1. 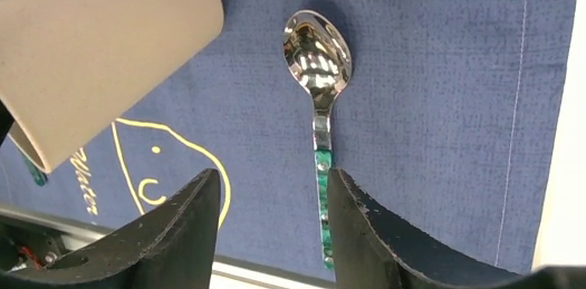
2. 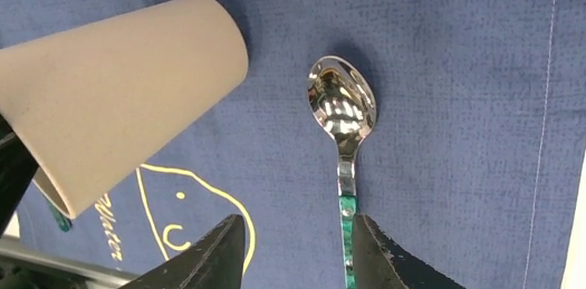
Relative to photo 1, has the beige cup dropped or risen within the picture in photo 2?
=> Dropped.
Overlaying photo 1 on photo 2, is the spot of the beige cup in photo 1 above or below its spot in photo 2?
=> Above.
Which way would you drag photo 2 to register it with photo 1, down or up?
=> Up.
